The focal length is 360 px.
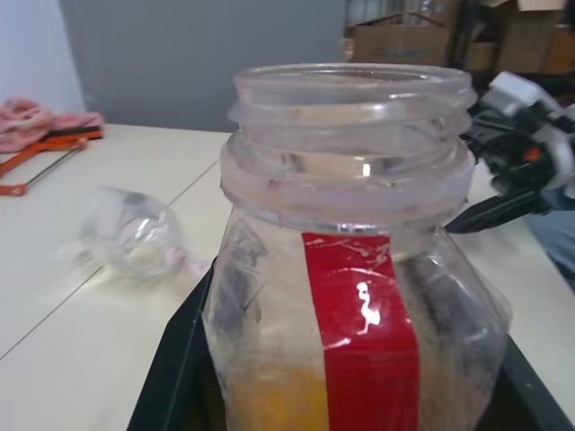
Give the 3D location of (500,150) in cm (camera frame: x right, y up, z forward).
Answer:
(16.9, 5.4, 28.2)

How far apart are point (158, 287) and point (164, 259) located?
26 millimetres

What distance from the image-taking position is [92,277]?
295mm

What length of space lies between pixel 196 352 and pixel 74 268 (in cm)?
29.7

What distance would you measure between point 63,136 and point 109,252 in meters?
0.443

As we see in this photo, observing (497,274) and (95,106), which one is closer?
(497,274)

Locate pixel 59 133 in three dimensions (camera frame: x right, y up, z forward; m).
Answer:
(-0.399, 0.148, 0.610)

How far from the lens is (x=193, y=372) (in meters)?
0.060

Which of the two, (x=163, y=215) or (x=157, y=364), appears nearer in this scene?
(x=157, y=364)

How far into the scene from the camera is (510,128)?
0.275 meters

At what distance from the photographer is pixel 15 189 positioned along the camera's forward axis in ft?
1.405

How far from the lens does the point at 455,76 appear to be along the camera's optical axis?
0.213 feet

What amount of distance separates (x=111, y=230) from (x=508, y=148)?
0.322 m

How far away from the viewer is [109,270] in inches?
11.90

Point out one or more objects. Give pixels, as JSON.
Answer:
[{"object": "bottle", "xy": [352, 260]}]

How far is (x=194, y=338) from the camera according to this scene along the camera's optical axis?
0.211ft

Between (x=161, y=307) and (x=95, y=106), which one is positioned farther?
(x=95, y=106)

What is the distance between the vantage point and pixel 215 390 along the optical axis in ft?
0.207
